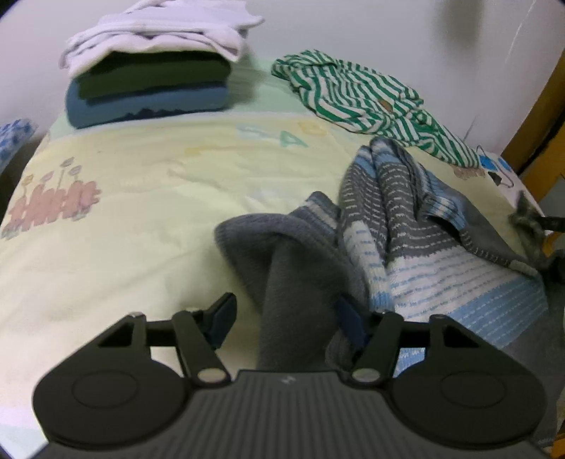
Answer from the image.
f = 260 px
**Question:** Straight-line distance, the green striped shirt located at (371, 95) to the bed located at (141, 197)?
(A) 0.415 m (B) 0.222 m
**Answer:** A

**Question:** Need depth of the grey sweater located at (441, 247) from the camera.
(A) 0.244 m (B) 0.827 m (C) 1.524 m (D) 0.449 m
**Answer:** A

**Question:** The grey sweater located at (441, 247) from pixel (473, 100), distance?
(A) 0.843 m (B) 0.394 m
**Answer:** A

**Question:** What depth would a depth sensor at the camera report for the bed located at (141, 197)?
(A) 0.354 m (B) 0.206 m
**Answer:** B

**Question:** When you look at this picture and think about how far things are from the camera, which would you say is nearer, pixel (330, 451) or the green striped shirt located at (371, 95)?
(A) pixel (330, 451) (B) the green striped shirt located at (371, 95)
**Answer:** A

**Question:** Now determine: pixel (330, 44) or pixel (473, 100), which is farther from the camera?
(A) pixel (330, 44) (B) pixel (473, 100)
**Answer:** B

